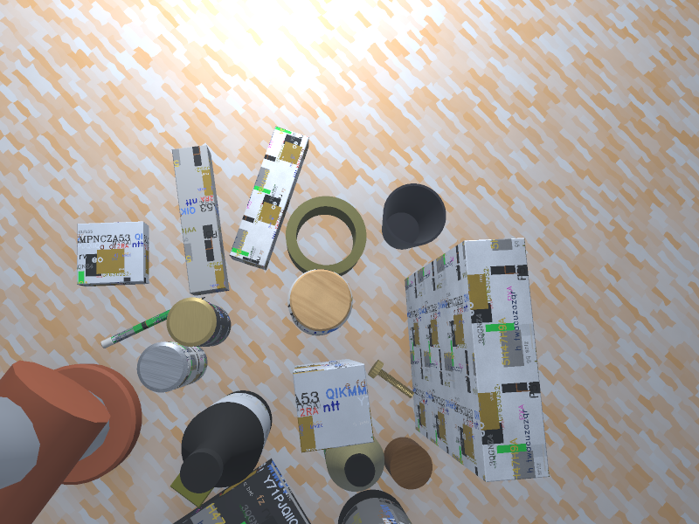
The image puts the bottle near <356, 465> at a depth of 57.1 cm.
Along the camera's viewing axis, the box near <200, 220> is 72.5 cm out.
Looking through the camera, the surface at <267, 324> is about 74.9 cm away.
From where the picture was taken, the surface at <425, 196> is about 71.4 cm away.
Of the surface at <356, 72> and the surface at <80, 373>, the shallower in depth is the surface at <80, 373>.
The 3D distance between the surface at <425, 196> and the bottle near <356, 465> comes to 33.1 cm.
